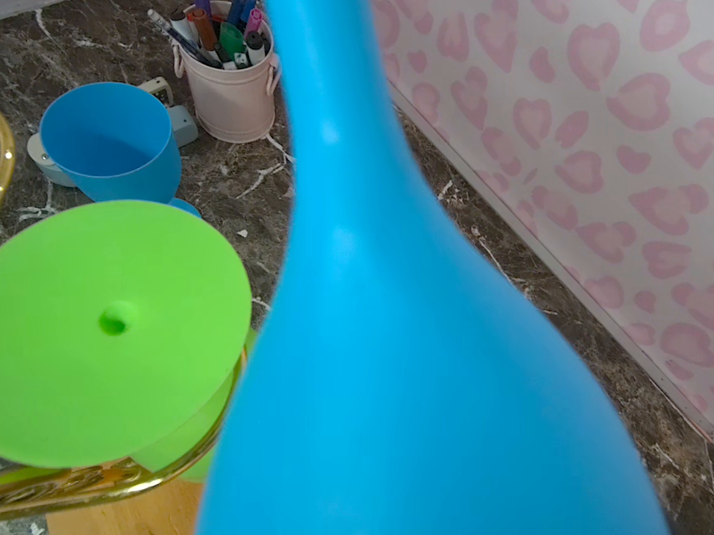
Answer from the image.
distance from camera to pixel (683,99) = 13.9 in
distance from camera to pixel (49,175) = 19.8 in
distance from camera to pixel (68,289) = 5.6 in
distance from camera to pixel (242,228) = 20.6 in
